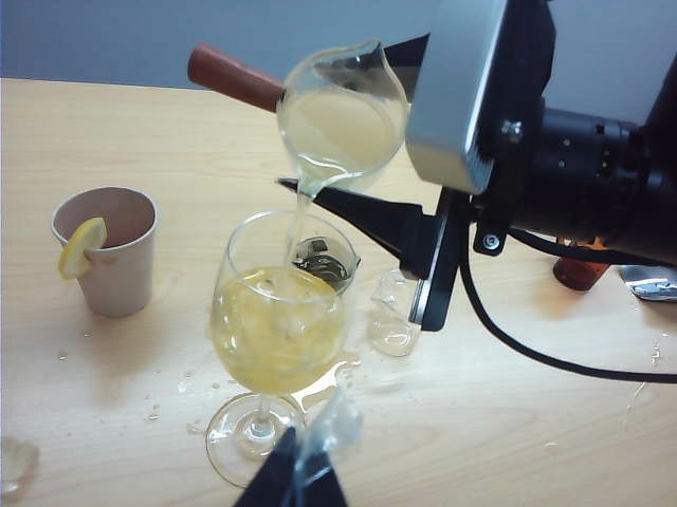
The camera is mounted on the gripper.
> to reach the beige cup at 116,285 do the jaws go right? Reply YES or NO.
NO
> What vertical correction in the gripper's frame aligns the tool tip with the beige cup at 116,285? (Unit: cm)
The gripper's vertical error to the beige cup at 116,285, expressed in its own frame, is 13.0 cm down.
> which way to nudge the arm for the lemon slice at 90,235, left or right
I'd say left.
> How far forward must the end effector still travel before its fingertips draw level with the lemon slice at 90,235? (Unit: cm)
Something like 23.8 cm.
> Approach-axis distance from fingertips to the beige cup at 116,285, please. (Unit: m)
0.260 m ahead.
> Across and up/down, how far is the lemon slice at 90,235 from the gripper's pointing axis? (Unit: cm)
The gripper should go 17.4 cm to the left and 7.4 cm down.
